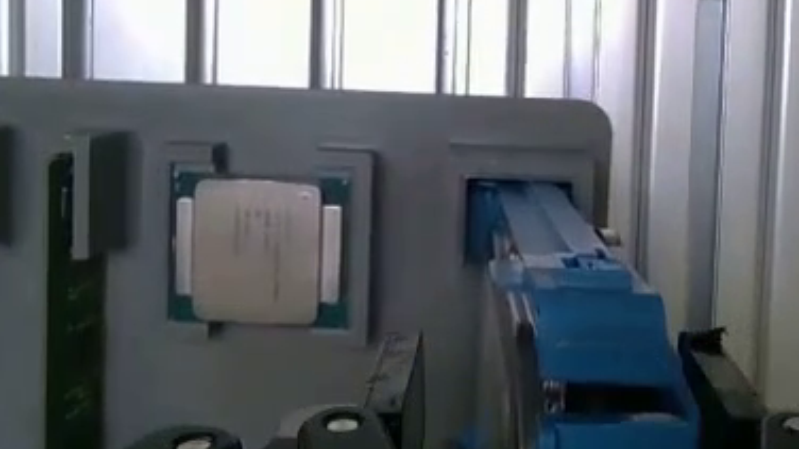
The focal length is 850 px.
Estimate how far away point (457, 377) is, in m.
0.256
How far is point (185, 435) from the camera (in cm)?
10.9
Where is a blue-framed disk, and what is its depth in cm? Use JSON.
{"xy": [581, 386], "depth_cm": 11.5}
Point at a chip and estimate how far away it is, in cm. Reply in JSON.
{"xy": [256, 250], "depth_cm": 24.4}
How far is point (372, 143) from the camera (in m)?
0.254
